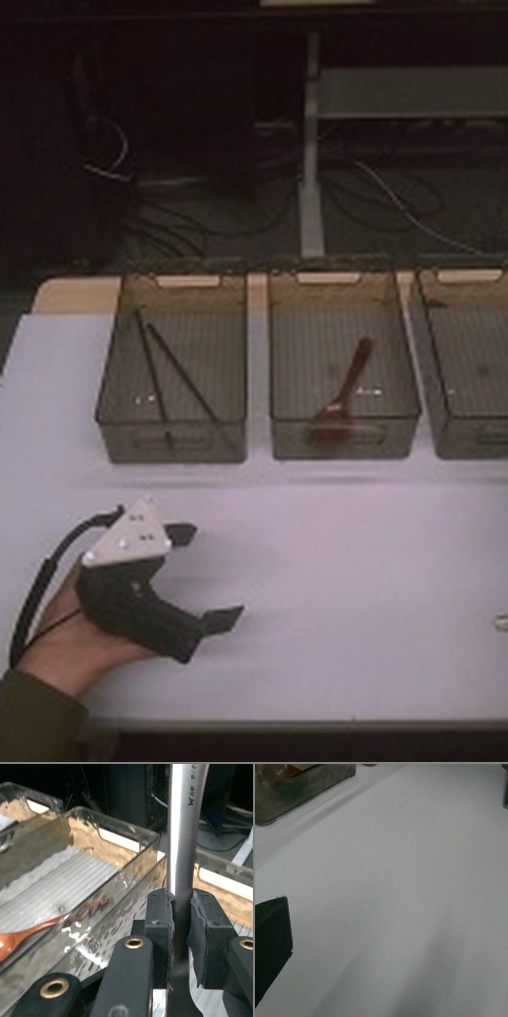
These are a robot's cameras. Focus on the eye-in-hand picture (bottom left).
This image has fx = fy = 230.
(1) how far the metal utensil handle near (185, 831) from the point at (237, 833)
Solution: They're about 1754 millimetres apart.
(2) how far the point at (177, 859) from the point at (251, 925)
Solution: They're about 246 millimetres apart.
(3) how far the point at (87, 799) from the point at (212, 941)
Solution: They're about 1558 millimetres apart.
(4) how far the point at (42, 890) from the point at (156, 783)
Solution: They're about 1315 millimetres apart.
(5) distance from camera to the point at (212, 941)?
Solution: Around 71 millimetres.
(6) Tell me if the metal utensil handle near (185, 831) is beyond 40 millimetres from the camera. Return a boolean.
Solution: true
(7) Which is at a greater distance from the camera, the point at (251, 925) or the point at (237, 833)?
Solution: My answer is the point at (237, 833).
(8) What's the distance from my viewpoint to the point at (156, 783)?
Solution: It's about 1437 millimetres away.
